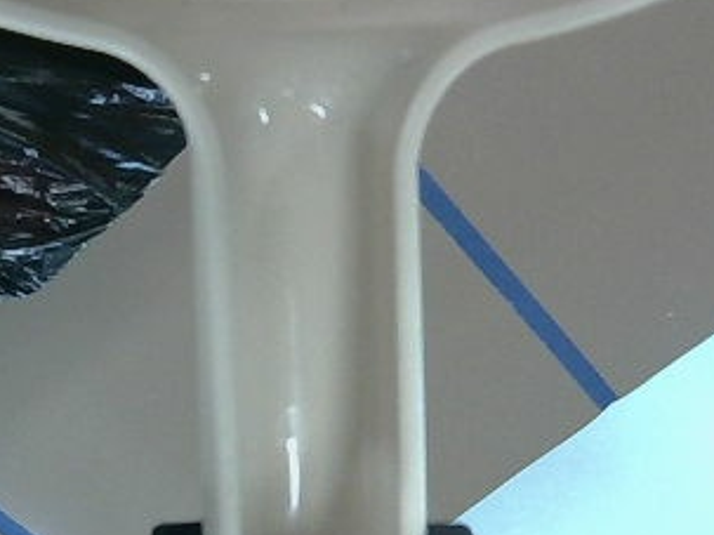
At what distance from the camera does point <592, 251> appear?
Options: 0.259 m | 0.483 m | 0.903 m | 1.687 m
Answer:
0.483 m
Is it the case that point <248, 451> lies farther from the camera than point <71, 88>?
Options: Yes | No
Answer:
No
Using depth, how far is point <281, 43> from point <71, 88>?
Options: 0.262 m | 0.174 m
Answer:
0.174 m
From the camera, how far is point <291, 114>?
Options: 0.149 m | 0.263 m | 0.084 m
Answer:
0.149 m
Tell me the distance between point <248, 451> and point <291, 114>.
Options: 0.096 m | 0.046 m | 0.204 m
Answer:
0.046 m
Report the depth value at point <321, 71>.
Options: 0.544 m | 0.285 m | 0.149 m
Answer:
0.149 m
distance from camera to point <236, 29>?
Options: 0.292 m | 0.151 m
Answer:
0.151 m
